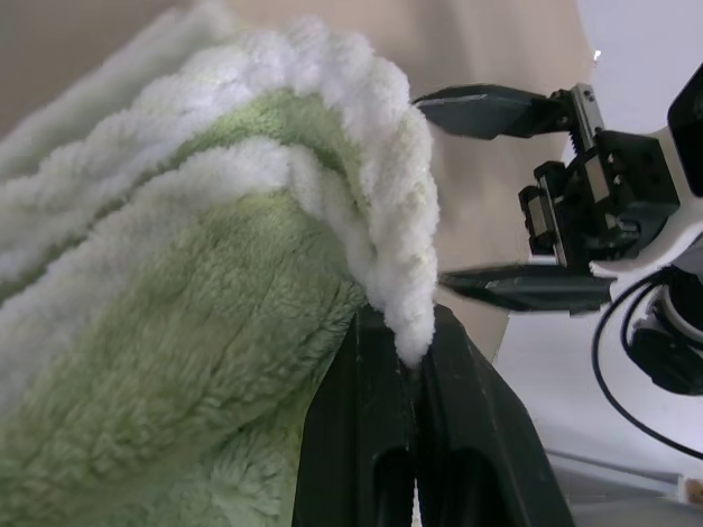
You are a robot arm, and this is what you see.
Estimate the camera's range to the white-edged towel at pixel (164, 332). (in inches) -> ~2.9 in
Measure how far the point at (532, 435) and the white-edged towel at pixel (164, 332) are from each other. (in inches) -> ~2.4 in
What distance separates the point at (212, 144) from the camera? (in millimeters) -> ~88 mm
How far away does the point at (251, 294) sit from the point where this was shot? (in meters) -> ~0.086 m
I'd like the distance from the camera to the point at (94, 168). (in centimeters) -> ~7.7 cm
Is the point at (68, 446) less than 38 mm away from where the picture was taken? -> no
